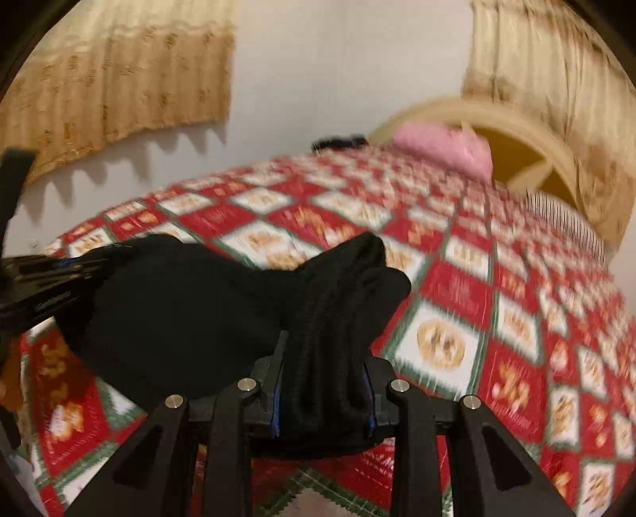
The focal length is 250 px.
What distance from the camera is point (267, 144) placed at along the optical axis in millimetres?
1505

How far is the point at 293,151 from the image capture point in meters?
1.72

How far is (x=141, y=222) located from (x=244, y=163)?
4.279 ft

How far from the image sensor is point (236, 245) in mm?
291

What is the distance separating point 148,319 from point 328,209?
12.85 inches

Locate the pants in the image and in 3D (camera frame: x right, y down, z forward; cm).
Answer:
[198,310], at (-8.8, 2.7, 15.9)

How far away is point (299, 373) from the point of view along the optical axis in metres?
0.09

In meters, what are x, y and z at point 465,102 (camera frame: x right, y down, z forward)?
(0.929, -1.096, 1.079)

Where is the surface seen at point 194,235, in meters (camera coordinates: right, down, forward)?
(-0.170, -0.050, 0.297)

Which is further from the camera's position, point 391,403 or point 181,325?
point 181,325

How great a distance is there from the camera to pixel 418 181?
0.71 m

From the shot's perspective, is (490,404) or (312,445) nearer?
(312,445)

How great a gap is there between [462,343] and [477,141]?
1.41 metres

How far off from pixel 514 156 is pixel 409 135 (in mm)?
737

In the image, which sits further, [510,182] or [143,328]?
[510,182]

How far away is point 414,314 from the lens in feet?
0.74

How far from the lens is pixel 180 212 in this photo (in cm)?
34.7

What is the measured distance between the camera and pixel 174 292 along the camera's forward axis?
0.17 m
